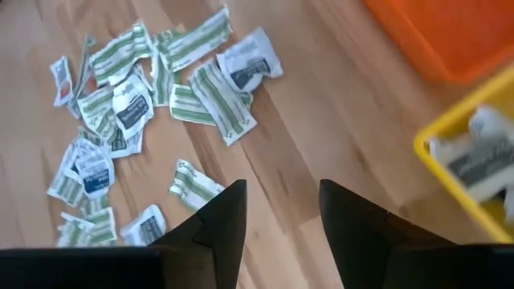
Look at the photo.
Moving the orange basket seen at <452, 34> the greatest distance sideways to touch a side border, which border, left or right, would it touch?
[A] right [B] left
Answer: B
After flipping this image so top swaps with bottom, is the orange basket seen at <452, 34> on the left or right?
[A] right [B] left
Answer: A
